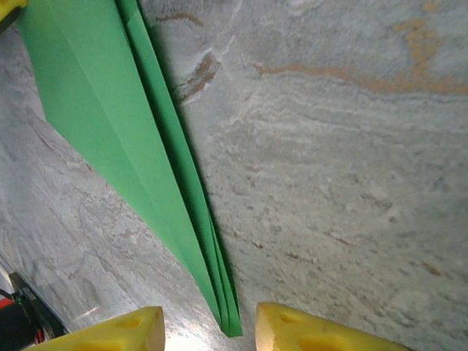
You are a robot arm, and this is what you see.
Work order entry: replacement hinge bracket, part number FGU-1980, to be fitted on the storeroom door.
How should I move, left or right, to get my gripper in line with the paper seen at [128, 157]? left
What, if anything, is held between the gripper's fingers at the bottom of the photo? Nothing
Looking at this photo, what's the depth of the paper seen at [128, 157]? 11.7 cm
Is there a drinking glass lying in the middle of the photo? No, there is no drinking glass there.
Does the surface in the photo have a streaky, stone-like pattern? Yes, it has a streaky, stone-like pattern.
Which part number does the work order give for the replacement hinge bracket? FGU-1980
